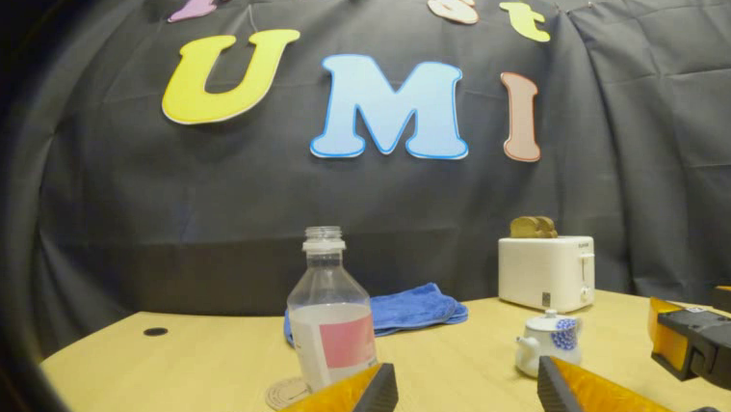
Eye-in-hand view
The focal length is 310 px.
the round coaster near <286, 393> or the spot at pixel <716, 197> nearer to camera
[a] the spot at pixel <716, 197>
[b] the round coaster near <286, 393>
b
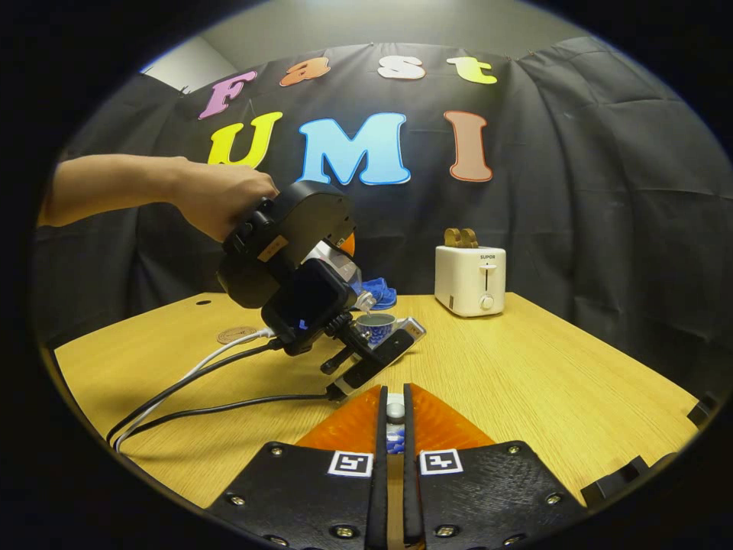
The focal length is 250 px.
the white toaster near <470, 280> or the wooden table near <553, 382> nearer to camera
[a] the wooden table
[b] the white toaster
a
